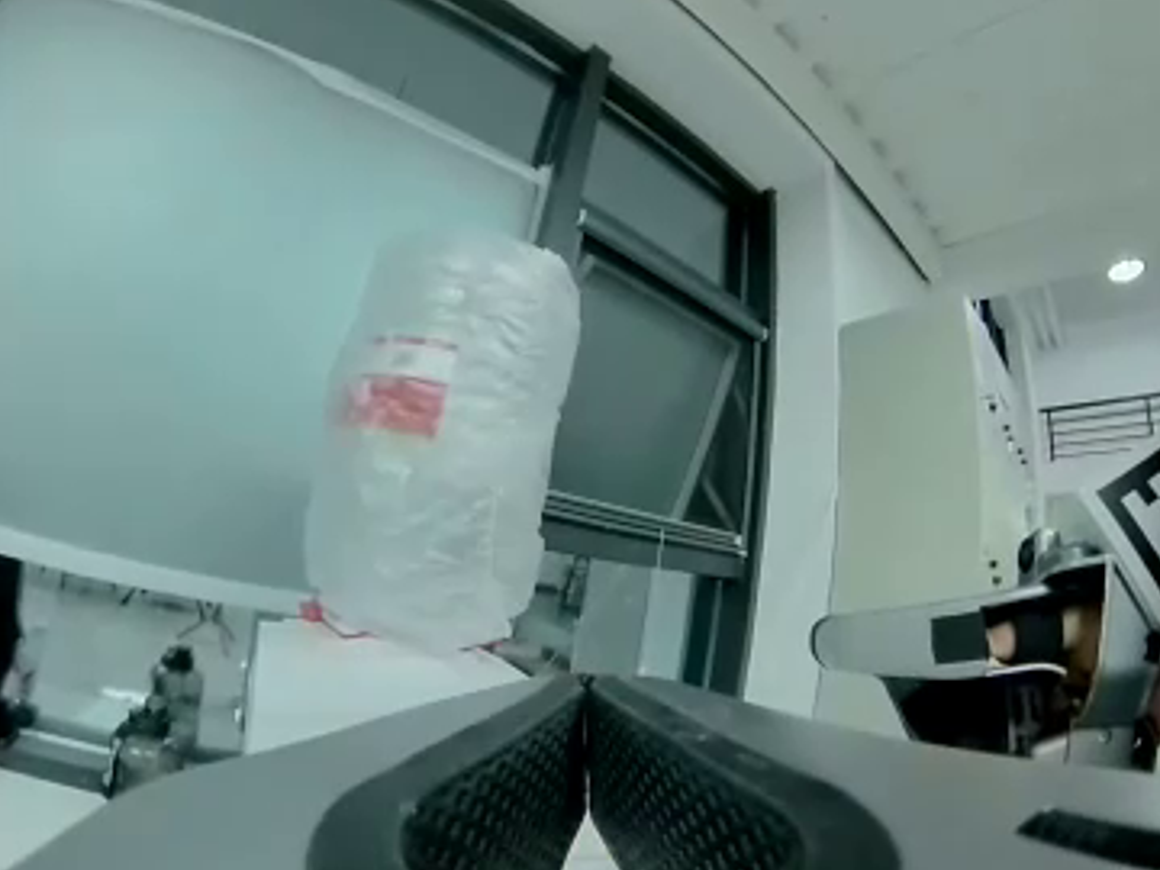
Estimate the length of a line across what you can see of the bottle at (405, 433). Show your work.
Physical span ≈ 25.6 cm
Edge pixels: (326, 418), (548, 461)
Span in the image = √((548 − 326)² + (461 − 418)²) = 226 px
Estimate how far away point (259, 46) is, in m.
0.94
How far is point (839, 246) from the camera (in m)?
1.85
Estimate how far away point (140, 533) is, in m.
0.77
